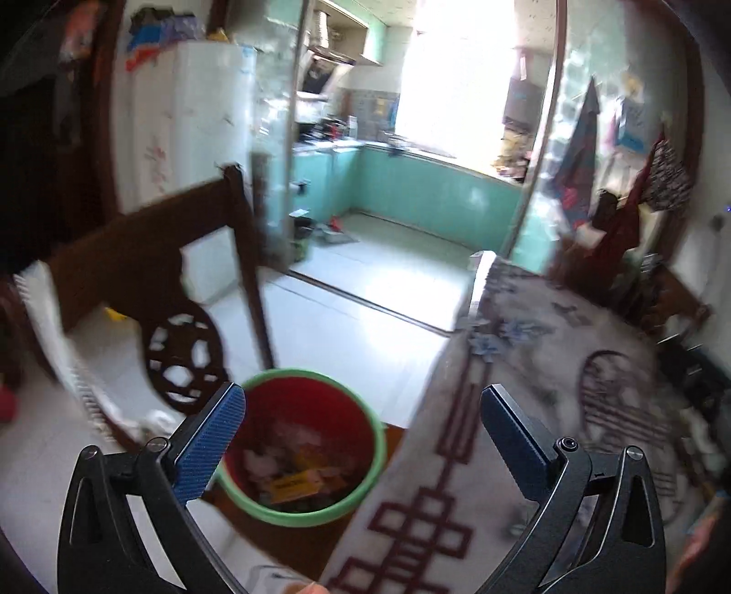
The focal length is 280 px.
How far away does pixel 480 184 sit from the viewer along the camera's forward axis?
2.23 m

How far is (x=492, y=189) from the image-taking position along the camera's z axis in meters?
2.20

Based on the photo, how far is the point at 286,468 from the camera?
43.0cm

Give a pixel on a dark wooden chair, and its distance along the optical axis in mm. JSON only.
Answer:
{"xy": [151, 283], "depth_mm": 304}

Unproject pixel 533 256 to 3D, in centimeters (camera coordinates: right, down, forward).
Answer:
(80.6, -20.4, 111.7)

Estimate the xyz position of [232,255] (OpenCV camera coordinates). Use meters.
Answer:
(-0.778, -0.275, 1.570)

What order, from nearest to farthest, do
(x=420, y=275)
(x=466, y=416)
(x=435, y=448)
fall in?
1. (x=435, y=448)
2. (x=466, y=416)
3. (x=420, y=275)

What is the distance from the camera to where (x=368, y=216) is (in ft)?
9.42

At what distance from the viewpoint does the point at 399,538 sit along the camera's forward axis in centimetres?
19.1

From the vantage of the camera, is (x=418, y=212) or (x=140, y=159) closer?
(x=140, y=159)

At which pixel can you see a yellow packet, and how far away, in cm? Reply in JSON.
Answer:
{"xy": [295, 485], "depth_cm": 39.3}

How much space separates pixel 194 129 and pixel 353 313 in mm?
1303

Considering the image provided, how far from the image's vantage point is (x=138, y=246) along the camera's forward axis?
0.897ft

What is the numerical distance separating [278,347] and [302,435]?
92.5cm

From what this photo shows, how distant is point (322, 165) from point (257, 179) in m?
0.64

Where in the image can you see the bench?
(526, 411)

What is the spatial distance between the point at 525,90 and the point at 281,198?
8.099ft

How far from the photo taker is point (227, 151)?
3.913 feet

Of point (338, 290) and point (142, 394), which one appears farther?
point (338, 290)

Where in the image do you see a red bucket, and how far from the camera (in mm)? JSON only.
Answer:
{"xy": [302, 446], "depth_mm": 441}

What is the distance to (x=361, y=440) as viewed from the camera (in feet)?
1.32
